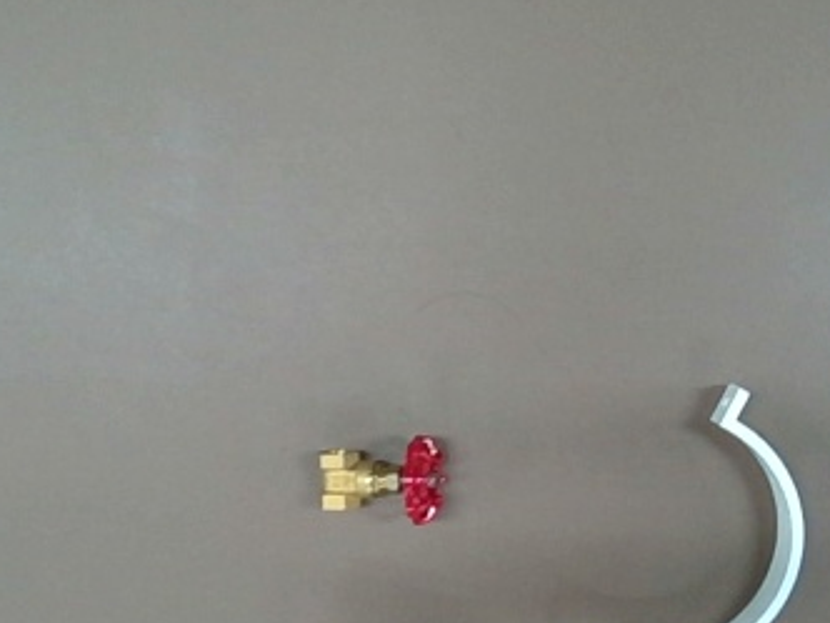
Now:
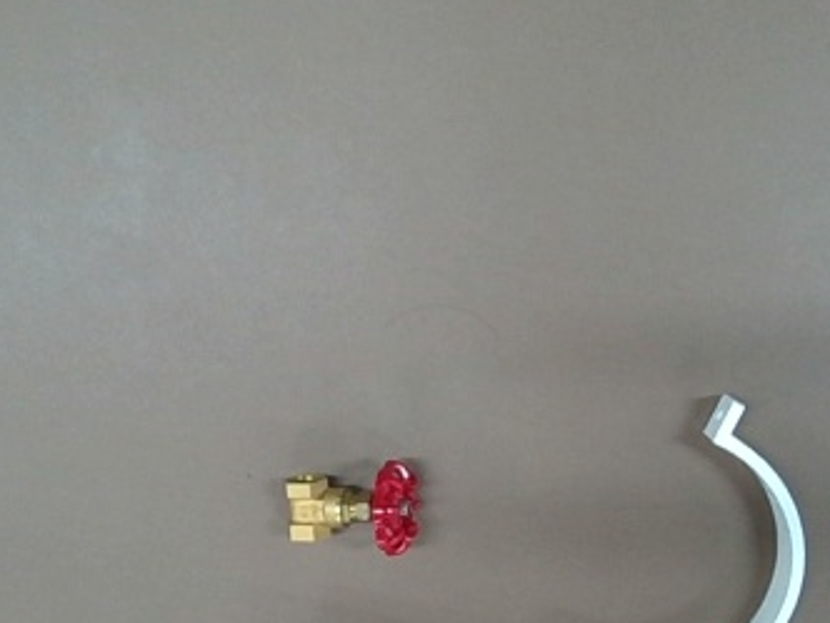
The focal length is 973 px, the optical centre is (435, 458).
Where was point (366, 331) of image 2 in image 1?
[399, 315]
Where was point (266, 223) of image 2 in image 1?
[310, 213]
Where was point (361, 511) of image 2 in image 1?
[390, 482]
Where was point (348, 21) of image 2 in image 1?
[393, 30]
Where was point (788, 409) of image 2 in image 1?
[789, 398]
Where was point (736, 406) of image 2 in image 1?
[741, 394]
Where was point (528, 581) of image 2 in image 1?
[544, 556]
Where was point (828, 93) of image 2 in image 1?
[829, 110]
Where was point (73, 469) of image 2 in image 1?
[118, 437]
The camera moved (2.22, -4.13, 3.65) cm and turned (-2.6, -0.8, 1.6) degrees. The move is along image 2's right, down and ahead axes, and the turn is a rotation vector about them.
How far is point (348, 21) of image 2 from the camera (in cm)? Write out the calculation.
In image 1: (393, 30)
Lens distortion: small
Without the rotation = (393, 30) rotated by (2.6, 0.8, -1.6) degrees = (393, -22)
Shift in x = 393 - 348 = 45 px
Pixels from centre = 393 - 435 = -42 px
Depth = (focal length · move right - pixels from centre · move ahead) / shift = (973 · 2.22 - (-42) · 3.65) / 45 = (2160.06 - (-153.3)) / 45 = 2313.36 / 45 = 51.4 cm
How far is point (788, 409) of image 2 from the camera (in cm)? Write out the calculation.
In image 1: (789, 398)
Lens distortion: small
Without the rotation = (789, 398) rotated by (2.6, 0.8, -1.6) degrees = (803, 343)
Shift in y = 343 - 409 = -66 px
Pixels from centre = 343 - 458 = -115 px
Depth = (focal length · move down - pixels from centre · move ahead) / shift = (973 · (-4.13) - (-115) · 3.65) / (-66) = (-4018.49 - (-419.75)) / (-66) = -3598.74 / (-66) = 54.5 cm
